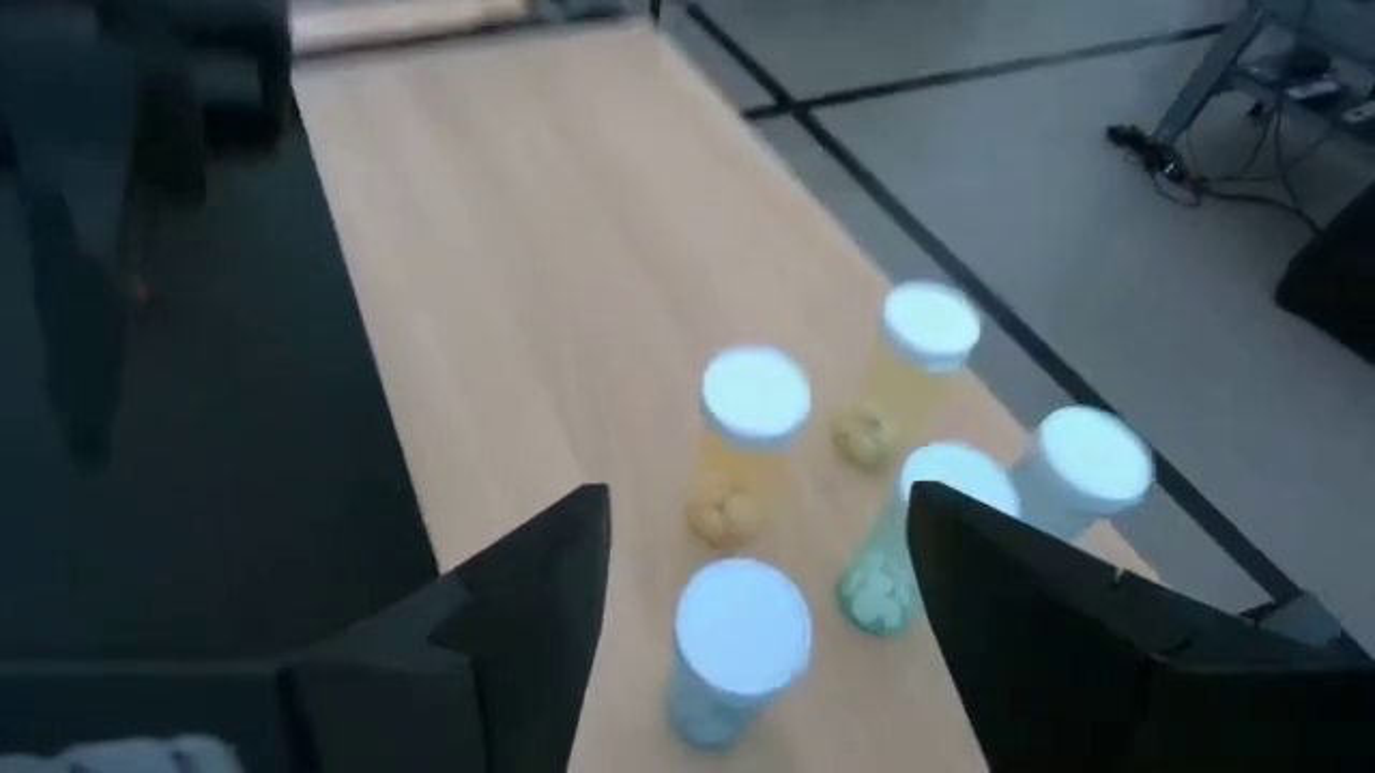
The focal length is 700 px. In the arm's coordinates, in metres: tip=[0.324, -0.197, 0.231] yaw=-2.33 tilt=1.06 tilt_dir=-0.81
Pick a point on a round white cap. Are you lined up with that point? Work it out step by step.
Round white cap: at (742, 623)
Where the gripper would land if lowered vertically: (729, 599)
Error right in the picture ≈ 0.002 m
Error up in the picture ≈ -0.005 m
Picture right, in the arm's axes = (cos(yaw), sin(yaw)) = (cos(-2.33), sin(-2.33)) = (-0.688, -0.725)
Picture up, in the arm's axes = (-sin(yaw), cos(yaw)) = (0.725, -0.688)
Move = error right × picture right + error up × picture up = 0.002 × (-0.688, -0.725) + (-0.005) × (0.725, -0.688) = (-0.005, 0.002) m
New position = tip + move = (0.324, -0.197) + (-0.005, 0.002) = (0.319, -0.195) m
Distance to move = √((-0.005)² + 0.002²) = 0.005 m
Lined up (within 0.02 m)? 0.005 < 0.02, so yes
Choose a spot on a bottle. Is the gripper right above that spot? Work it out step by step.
Bottle: at (929, 336)
Where the gripper would land if lowered vertically: (729, 599)
Error right in the picture ≈ 0.056 m
Error up in the picture ≈ 0.075 m
Picture right, in the arm's axes = (cos(yaw), sin(yaw)) = (cos(-2.33), sin(-2.33)) = (-0.688, -0.725)
Picture up, in the arm's axes = (-sin(yaw), cos(yaw)) = (0.725, -0.688)
Move = error right × picture right + error up × picture up = 0.056 × (-0.688, -0.725) + 0.075 × (0.725, -0.688) = (0.016, -0.092) m
New position = tip + move = (0.324, -0.197) + (0.016, -0.092) = (0.340, -0.289) m
Distance to move = √(0.016² + (-0.092)²) = 0.093 m
Lined up (within 0.02 m)? 0.093 ≥ 0.02, so no
